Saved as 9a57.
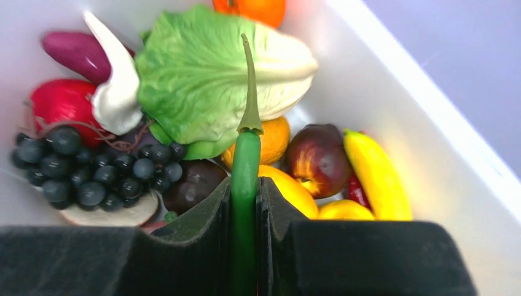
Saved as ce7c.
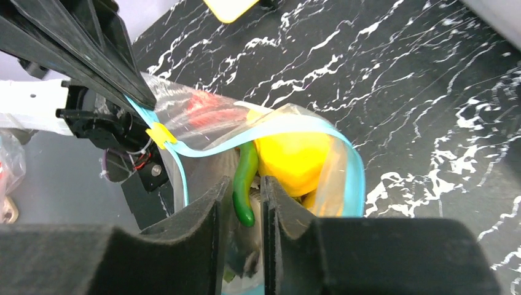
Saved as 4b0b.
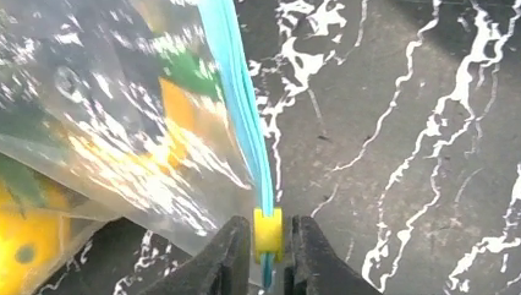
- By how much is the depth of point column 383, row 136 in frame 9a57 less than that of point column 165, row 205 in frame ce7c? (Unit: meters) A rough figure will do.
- 0.16 m
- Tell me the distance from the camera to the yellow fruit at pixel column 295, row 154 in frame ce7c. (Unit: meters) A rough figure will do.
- 0.19 m
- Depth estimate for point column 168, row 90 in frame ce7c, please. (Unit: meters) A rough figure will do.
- 0.18 m
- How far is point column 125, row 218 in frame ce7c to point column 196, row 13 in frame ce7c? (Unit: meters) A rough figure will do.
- 0.42 m
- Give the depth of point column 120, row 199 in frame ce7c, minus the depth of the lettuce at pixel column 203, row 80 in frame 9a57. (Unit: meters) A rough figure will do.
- 0.23 m
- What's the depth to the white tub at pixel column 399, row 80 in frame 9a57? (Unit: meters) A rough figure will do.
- 0.22 m
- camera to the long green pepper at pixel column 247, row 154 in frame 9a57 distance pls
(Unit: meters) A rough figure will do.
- 0.13 m
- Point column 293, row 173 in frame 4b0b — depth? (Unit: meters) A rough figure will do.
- 0.33 m
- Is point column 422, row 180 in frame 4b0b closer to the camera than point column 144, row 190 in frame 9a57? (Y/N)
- N
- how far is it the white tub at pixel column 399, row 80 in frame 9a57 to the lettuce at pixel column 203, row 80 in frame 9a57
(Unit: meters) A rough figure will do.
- 0.16 m
